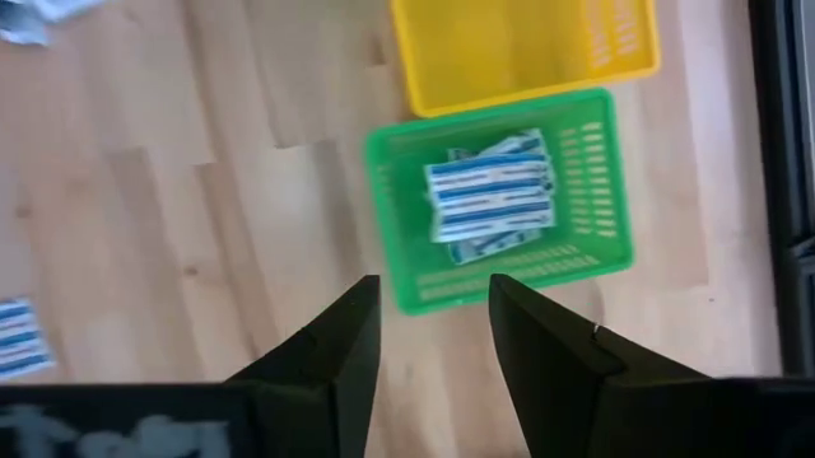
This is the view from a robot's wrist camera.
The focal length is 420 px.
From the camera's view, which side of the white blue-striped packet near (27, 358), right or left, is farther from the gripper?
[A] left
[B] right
A
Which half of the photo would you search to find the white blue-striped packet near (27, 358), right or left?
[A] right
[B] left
B
